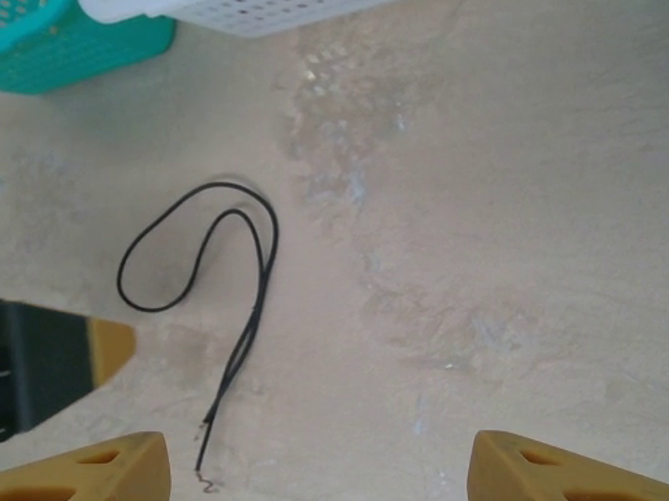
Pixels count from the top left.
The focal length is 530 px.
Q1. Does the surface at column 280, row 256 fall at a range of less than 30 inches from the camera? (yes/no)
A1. yes

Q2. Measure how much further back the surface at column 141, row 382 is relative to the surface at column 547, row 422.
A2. approx. 5.2 inches

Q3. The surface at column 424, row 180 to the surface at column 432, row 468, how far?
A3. approx. 5.7 inches

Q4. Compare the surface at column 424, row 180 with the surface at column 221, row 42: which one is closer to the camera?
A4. the surface at column 424, row 180

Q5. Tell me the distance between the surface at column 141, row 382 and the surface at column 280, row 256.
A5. approx. 5.7 inches

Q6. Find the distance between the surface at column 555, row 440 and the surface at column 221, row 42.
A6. approx. 12.8 inches

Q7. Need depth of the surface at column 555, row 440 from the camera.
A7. approx. 9.1 inches

